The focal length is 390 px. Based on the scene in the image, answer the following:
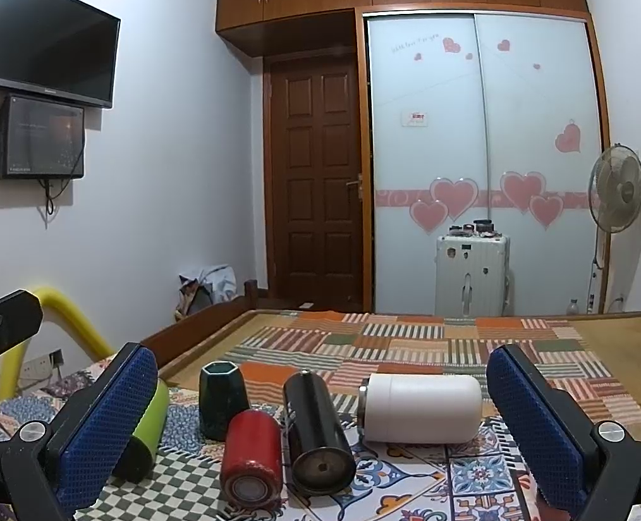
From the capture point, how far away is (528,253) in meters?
2.130

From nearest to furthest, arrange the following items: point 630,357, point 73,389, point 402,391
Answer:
point 402,391 < point 73,389 < point 630,357

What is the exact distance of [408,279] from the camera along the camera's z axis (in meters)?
2.373

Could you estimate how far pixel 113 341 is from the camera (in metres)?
1.634

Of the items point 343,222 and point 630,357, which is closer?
point 630,357

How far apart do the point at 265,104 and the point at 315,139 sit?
543mm

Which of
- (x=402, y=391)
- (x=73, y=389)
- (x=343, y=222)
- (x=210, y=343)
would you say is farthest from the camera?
(x=343, y=222)

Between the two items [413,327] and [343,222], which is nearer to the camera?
[413,327]

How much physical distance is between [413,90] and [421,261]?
41.45 inches

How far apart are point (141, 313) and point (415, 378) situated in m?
1.760

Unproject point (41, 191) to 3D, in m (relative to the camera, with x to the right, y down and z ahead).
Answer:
(-1.081, -0.252, 1.214)

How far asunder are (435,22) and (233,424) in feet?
8.186

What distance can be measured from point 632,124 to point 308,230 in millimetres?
2462

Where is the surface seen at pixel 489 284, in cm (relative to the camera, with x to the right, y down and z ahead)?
(85.2, 12.7, 184.5)

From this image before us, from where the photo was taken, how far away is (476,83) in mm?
2064

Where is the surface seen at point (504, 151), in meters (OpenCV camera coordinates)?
(1.096, -0.638, 2.083)

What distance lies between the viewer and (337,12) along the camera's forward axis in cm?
217.6

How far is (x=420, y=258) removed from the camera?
2.336m

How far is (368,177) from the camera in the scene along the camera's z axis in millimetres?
2322

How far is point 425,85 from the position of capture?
2159 millimetres

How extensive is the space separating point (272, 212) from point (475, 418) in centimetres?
291.9

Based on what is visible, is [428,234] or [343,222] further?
[343,222]

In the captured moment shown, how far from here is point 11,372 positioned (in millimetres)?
1028
